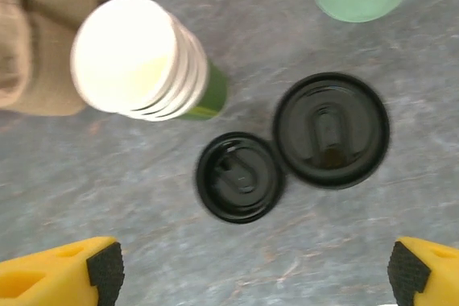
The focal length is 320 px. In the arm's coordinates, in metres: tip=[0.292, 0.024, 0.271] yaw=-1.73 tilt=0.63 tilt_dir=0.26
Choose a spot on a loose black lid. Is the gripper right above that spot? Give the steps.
Loose black lid: at (239, 176)
Going straight down, the gripper lands at: (323, 191)
Gap right in the picture ≈ -0.080 m
Gap up in the picture ≈ 0.017 m
Picture right, in the arm's axes = (cos(yaw), sin(yaw)) = (cos(-1.73), sin(-1.73)) = (-0.159, -0.987)
Picture up, in the arm's axes = (-sin(yaw), cos(yaw)) = (0.987, -0.159)
Move = gap right × picture right + gap up × picture up = -0.080 × (-0.159, -0.987) + 0.017 × (0.987, -0.159) = (0.029, 0.076) m
Target = tip + move = (0.292, 0.024) + (0.029, 0.076) = (0.321, 0.100) m
Distance to move = √(0.029² + 0.076²) = 0.081 m
Lined up (within 0.02 m)? 0.081 ≥ 0.02, so no
